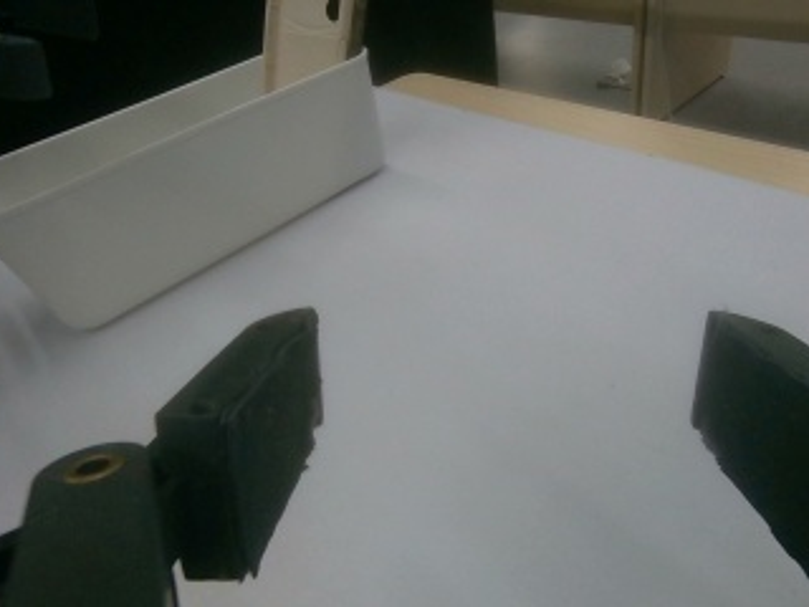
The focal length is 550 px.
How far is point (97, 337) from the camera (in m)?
0.35
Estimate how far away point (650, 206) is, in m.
0.36
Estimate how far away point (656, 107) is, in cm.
184.7
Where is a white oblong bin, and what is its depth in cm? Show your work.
Pixel: (127, 201)
Opposite edges: (4, 258), (374, 115)
Span in pixels = √((374 - 4)² + (258 - 115)²) = 397 px
Real span ≈ 25.5 cm
Distance from the camera = focal length × real span / span in pixels = 550 × 25.5 / 397 = 35.3 cm
